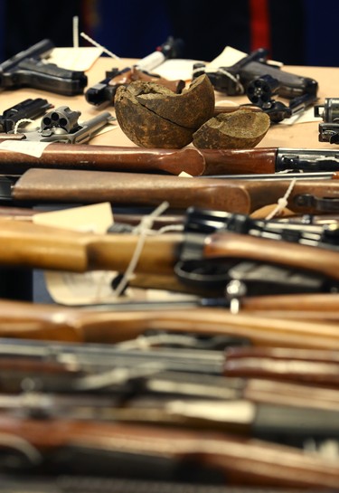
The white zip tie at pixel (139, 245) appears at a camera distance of 1.3 metres.
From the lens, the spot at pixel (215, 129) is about 1.7 metres away.
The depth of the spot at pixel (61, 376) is 1.2 metres.
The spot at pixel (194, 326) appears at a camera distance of 1.2 metres.
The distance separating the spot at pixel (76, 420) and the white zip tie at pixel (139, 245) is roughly 0.2 metres.
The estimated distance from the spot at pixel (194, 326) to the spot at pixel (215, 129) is 0.6 metres.
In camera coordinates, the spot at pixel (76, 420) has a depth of 1.1 metres.
